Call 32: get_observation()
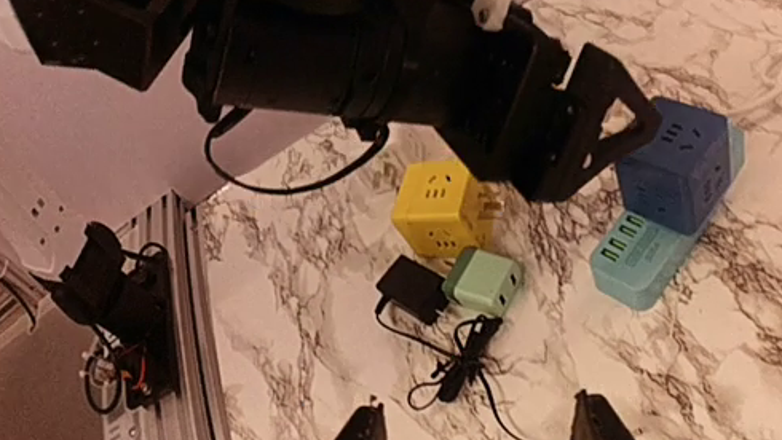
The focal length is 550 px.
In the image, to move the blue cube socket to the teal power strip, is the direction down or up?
down
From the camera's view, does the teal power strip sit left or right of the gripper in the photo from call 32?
right
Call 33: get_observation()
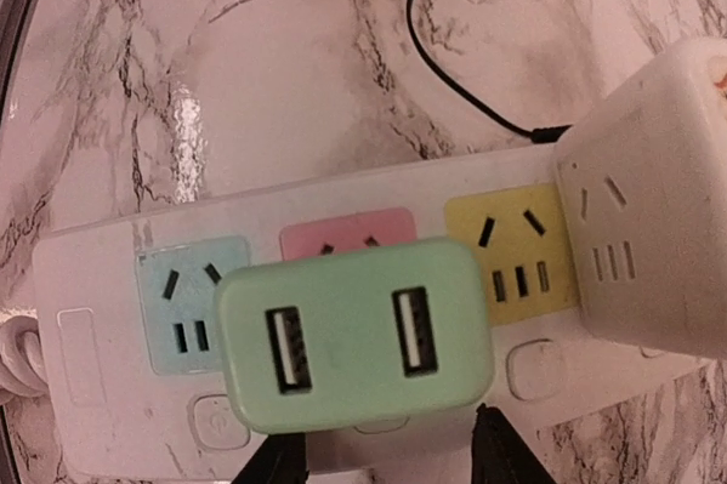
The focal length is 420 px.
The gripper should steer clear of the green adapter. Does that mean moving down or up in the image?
down
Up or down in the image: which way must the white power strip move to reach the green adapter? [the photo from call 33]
up
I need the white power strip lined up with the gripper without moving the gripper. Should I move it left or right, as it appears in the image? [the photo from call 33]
right
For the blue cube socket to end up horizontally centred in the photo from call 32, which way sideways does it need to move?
left
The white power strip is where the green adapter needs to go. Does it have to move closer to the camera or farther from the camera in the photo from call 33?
farther
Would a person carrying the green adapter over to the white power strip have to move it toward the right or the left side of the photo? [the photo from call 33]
left
